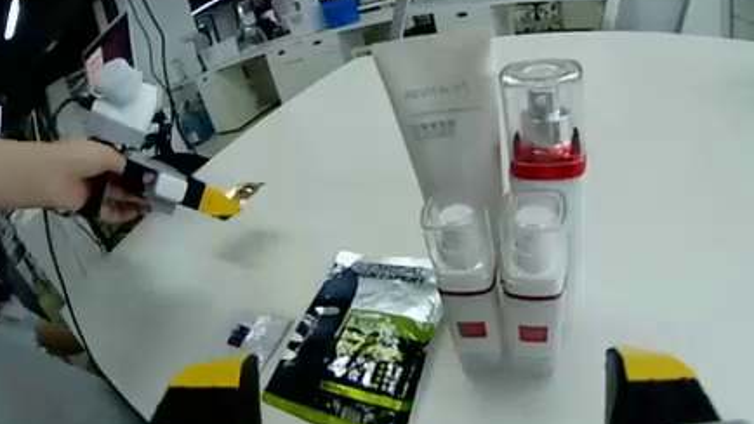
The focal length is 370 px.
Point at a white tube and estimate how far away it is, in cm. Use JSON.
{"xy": [440, 75], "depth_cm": 16.7}
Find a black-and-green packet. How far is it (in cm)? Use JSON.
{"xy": [348, 374], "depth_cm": 22.3}
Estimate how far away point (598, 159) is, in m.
0.382
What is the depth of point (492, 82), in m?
0.166
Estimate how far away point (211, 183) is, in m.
0.576
